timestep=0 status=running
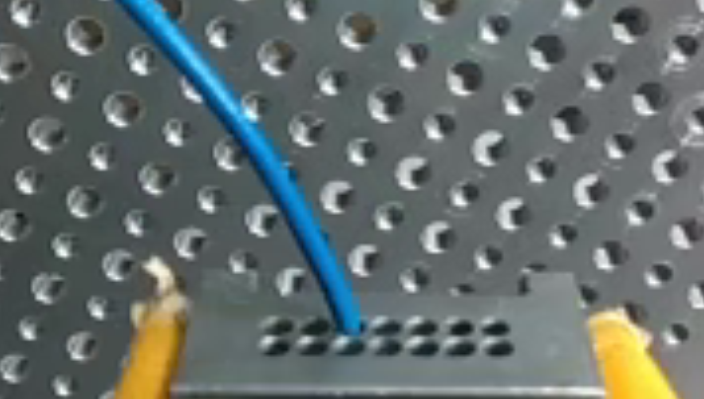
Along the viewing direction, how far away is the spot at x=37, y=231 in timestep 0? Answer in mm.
around 303 mm
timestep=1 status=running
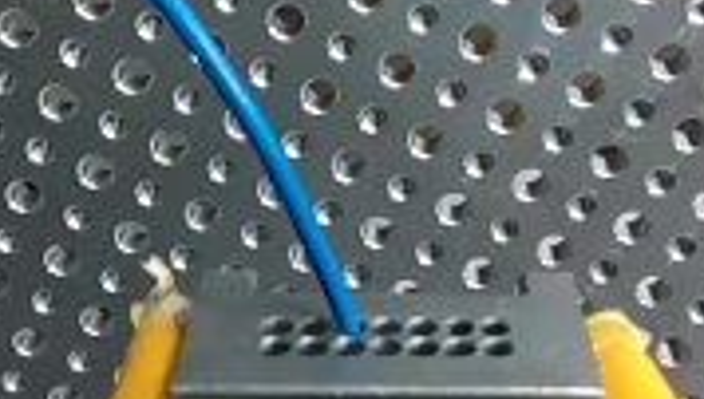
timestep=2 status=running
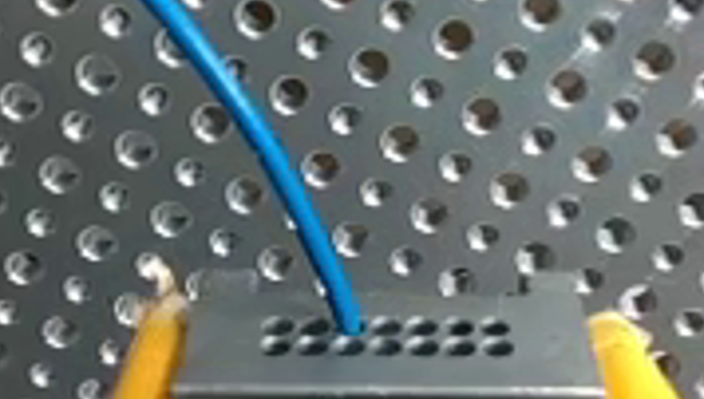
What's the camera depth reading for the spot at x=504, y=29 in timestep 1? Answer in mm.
around 273 mm
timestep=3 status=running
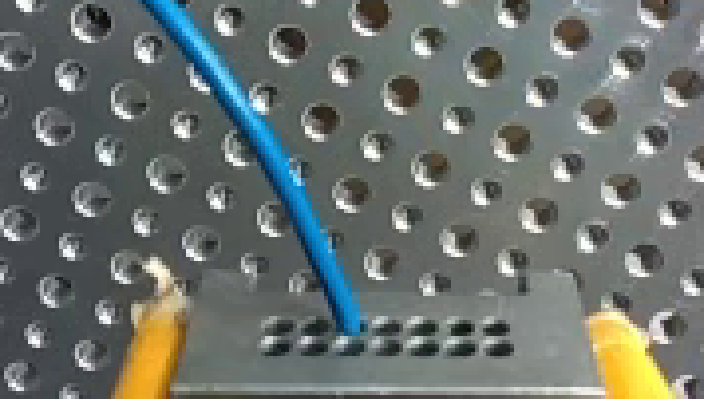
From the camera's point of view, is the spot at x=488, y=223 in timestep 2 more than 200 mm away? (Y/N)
Y
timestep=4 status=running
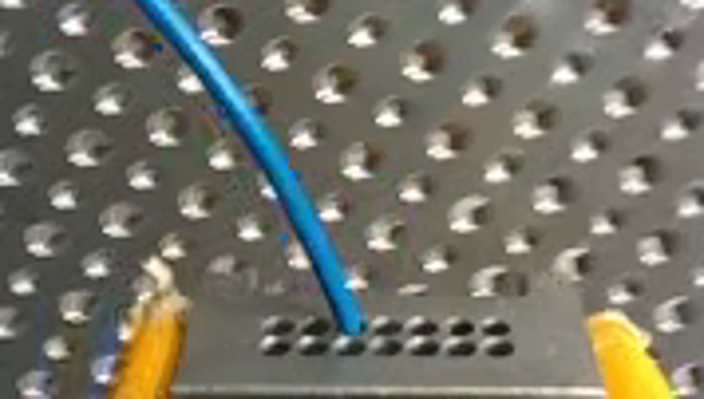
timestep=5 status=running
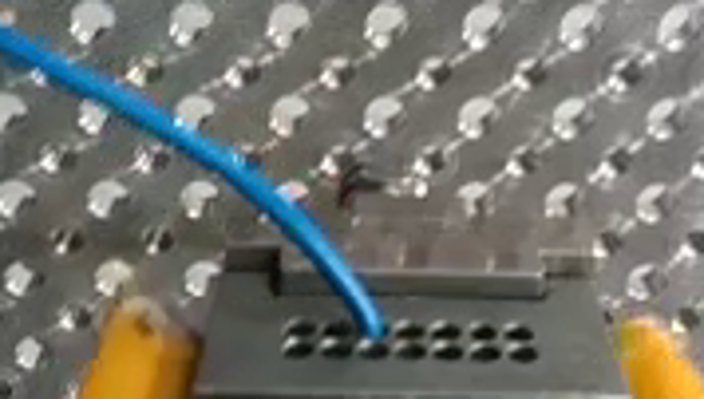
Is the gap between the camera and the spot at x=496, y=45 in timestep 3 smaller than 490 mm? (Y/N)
Y
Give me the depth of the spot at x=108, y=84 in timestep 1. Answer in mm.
around 285 mm
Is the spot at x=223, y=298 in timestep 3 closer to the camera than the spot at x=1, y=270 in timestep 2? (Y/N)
Y
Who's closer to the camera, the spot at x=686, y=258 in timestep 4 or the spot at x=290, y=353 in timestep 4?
the spot at x=290, y=353 in timestep 4
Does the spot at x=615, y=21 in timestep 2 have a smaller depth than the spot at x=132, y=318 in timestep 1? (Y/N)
Y
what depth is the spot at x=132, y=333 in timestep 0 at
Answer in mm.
around 320 mm
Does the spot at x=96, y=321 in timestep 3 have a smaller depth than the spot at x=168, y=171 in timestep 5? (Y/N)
N
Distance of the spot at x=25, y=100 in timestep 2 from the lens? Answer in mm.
around 282 mm
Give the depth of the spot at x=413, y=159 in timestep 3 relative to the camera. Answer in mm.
around 279 mm
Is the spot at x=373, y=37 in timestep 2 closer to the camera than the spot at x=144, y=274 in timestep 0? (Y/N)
Y
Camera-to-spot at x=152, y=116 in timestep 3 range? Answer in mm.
around 278 mm
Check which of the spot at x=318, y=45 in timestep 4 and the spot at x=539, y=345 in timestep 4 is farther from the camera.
the spot at x=318, y=45 in timestep 4
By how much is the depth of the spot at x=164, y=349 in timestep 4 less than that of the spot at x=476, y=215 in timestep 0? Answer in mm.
176 mm
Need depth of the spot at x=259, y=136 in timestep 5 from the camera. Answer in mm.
around 254 mm
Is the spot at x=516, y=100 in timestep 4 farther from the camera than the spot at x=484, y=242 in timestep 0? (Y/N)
N
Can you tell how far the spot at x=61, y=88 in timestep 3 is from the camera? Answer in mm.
around 276 mm
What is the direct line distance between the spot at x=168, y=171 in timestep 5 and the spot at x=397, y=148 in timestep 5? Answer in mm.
around 50 mm
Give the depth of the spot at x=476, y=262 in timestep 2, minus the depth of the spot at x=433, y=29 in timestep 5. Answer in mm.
48 mm
